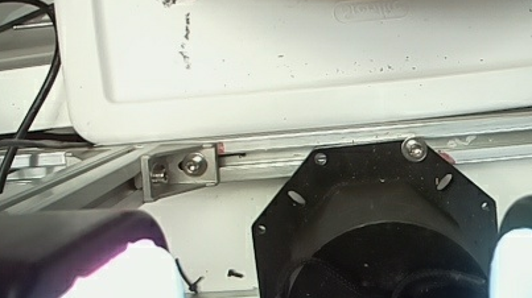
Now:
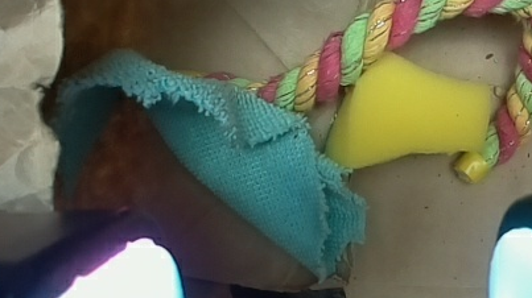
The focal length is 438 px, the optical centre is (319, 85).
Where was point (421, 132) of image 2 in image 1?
out of view
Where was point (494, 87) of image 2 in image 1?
out of view
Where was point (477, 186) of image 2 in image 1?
out of view
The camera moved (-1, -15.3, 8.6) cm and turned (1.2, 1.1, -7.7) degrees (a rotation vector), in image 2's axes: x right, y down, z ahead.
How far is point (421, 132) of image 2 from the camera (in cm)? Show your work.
In image 1: out of view, so can't triangulate
Depth by eye ≈ 15.6 cm
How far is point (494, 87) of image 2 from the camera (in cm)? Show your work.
In image 1: out of view, so can't triangulate
Depth by eye ≈ 18.9 cm
